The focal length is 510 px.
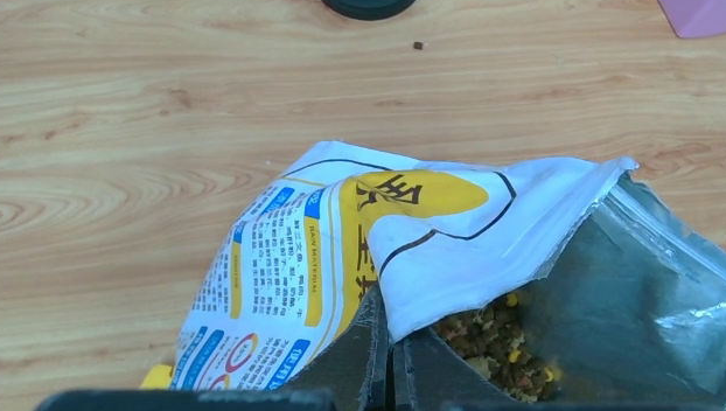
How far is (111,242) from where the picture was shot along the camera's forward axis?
0.422 m

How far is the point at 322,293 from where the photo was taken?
14.3cm

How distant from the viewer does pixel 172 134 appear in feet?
1.476

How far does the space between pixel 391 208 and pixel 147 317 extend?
12.78 inches

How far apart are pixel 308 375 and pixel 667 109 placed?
48.5 centimetres

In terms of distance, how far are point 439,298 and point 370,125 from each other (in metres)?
0.349

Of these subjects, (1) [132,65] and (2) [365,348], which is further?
(1) [132,65]

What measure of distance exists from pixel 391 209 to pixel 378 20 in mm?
380

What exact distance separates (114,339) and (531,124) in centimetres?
39.1

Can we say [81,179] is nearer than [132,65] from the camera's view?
Yes

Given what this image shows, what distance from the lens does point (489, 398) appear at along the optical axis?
0.076m

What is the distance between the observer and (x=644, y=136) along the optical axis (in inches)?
17.60

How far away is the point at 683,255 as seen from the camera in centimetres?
15.4

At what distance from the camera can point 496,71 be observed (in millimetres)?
467

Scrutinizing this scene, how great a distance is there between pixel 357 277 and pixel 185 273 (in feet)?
1.017

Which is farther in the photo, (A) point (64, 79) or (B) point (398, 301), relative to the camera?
(A) point (64, 79)

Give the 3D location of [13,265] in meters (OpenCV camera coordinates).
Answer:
(-0.279, 0.049, 0.417)

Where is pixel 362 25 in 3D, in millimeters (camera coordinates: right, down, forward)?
(0, -167, 482)

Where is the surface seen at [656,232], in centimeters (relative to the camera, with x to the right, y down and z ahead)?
(9.4, 0.9, 15.5)

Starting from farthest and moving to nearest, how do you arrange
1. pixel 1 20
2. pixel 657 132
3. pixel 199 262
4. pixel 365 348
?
1. pixel 1 20
2. pixel 657 132
3. pixel 199 262
4. pixel 365 348

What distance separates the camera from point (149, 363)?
0.392 m

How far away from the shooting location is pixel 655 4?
48.9cm

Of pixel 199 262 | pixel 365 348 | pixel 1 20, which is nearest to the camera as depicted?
pixel 365 348
